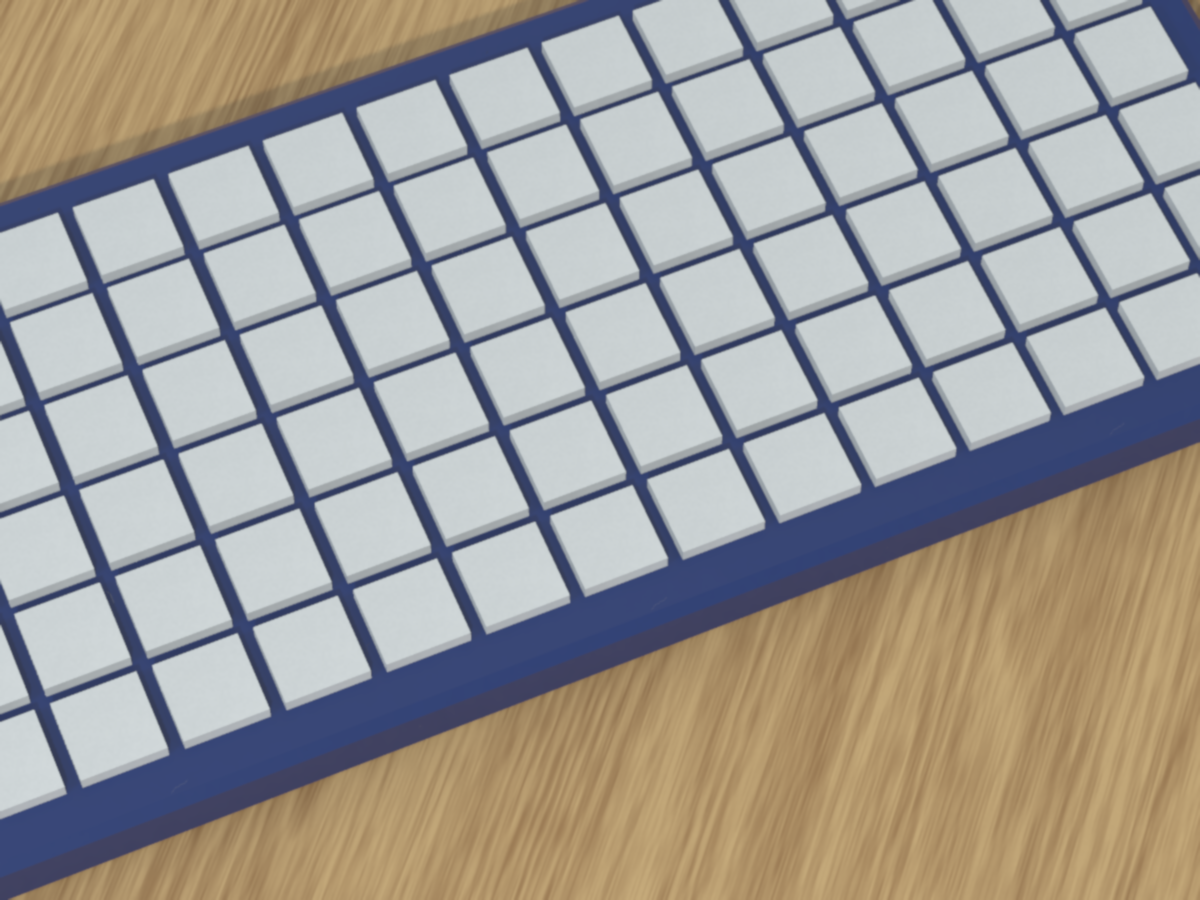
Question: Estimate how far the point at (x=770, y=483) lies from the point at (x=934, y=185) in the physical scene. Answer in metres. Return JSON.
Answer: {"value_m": 0.073}

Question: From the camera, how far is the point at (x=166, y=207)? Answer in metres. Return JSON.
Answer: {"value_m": 0.777}

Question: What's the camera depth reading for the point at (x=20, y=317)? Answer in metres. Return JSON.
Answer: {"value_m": 0.766}

